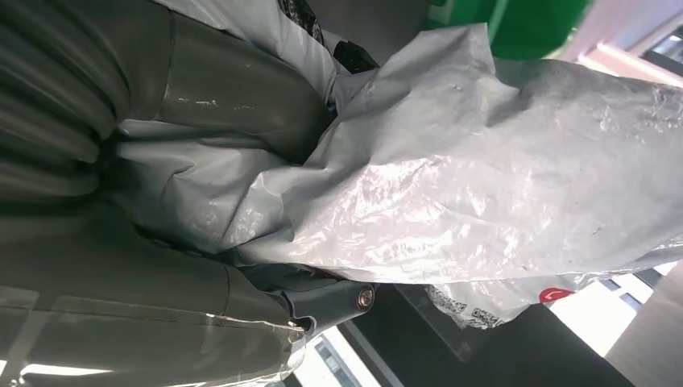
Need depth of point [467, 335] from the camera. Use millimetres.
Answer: approx. 274 millimetres
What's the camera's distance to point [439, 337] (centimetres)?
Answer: approx. 27.4 centimetres
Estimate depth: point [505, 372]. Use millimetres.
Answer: approx. 259 millimetres
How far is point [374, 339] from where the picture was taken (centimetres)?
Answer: approx. 27.4 centimetres
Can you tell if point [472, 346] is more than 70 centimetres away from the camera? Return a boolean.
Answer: false
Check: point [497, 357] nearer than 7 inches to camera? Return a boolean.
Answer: false
